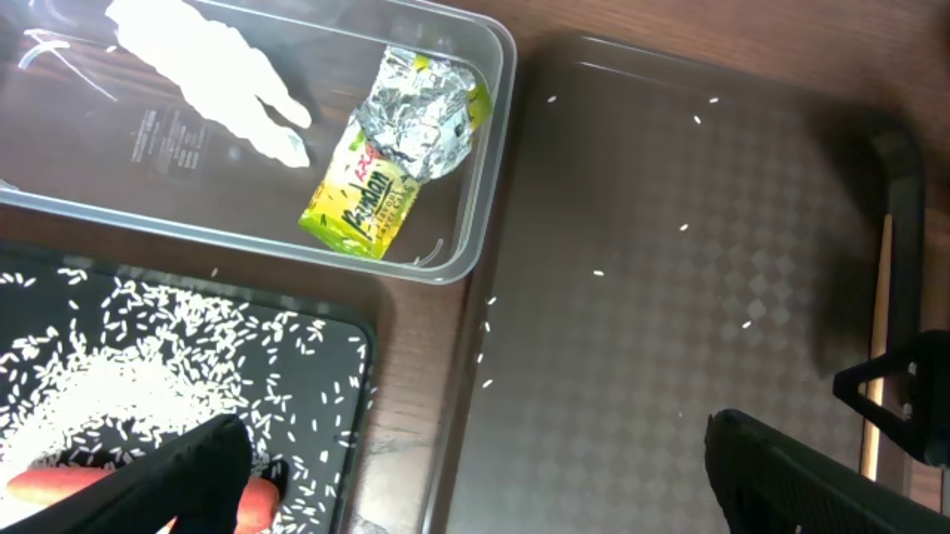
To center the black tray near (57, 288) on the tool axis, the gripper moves 0.25 metres left and 0.06 metres down.
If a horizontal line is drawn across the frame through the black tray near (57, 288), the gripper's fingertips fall below it.
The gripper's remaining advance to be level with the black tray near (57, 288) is 0.18 metres.
